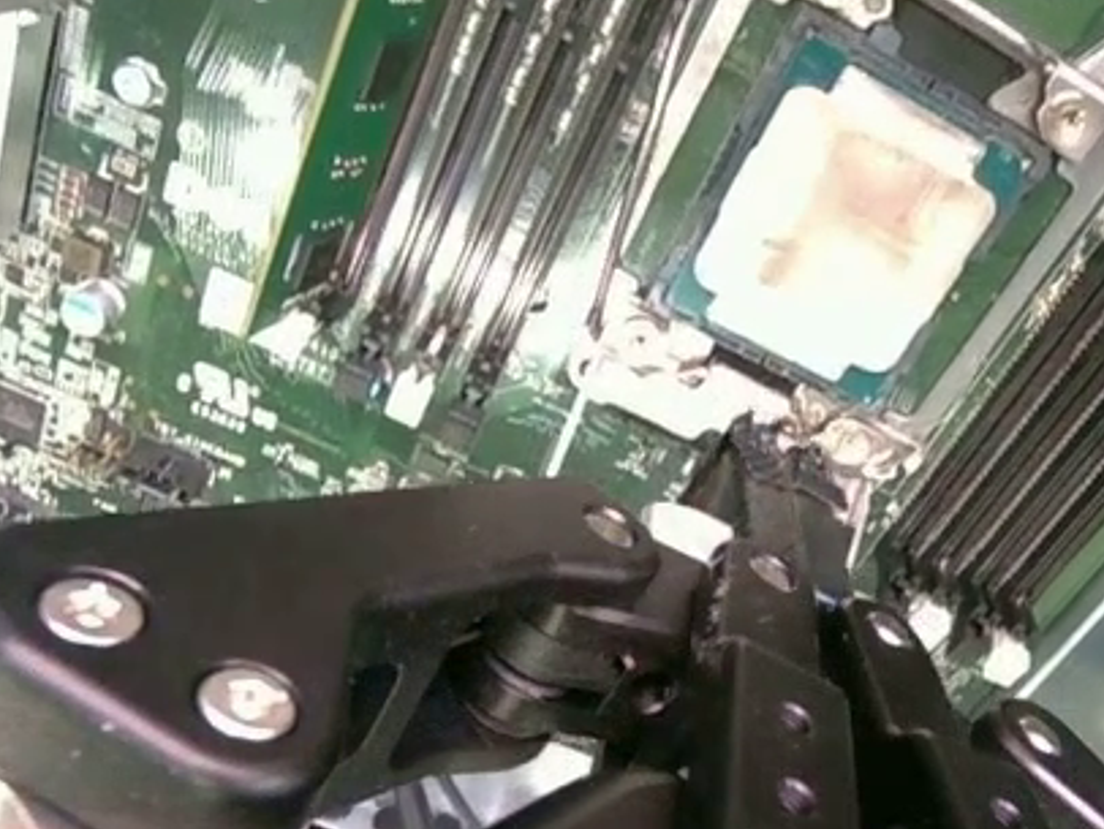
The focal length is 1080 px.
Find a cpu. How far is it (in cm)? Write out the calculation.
Position in the image: (868, 218)
Opposite edges: (772, 350), (917, 108)
Span in pixels = √((917 - 772)² + (350 - 108)²) = 282 px
Actual span ≈ 4.8 cm
Depth = focal length · actual span / span in pixels = 1080 · 4.8 / 282 = 18.4 cm
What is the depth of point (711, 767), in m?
0.083
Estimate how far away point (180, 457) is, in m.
0.227
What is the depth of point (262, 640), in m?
0.074
